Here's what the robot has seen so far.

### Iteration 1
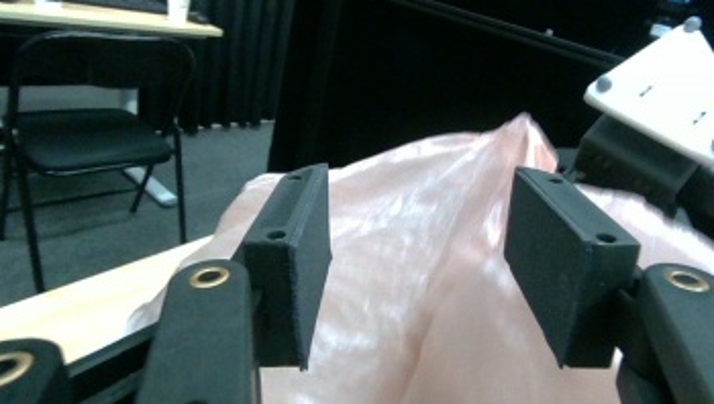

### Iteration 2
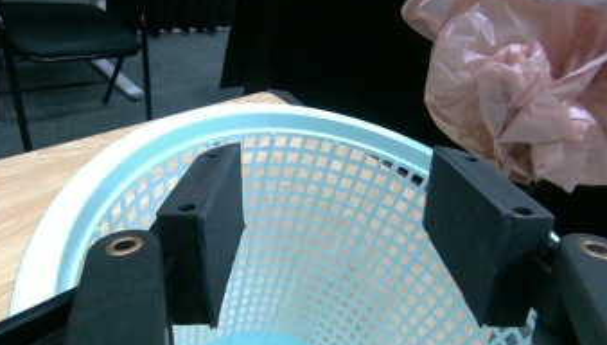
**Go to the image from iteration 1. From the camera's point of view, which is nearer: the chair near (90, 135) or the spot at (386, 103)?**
chair near (90, 135)

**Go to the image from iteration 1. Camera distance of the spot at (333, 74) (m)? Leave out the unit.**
1.61

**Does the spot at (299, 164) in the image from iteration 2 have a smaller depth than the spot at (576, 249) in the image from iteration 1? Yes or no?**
no

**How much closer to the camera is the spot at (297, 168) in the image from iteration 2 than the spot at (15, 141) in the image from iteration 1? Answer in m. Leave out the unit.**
0.94

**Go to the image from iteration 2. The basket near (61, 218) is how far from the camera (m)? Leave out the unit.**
0.14

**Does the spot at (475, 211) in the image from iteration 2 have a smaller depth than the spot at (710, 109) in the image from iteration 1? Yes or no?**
yes

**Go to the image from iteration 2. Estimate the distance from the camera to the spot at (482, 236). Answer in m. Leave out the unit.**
0.08

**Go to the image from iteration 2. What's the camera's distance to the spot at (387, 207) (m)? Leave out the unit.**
0.26

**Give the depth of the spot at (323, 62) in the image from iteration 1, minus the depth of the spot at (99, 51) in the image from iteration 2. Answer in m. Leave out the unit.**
0.38

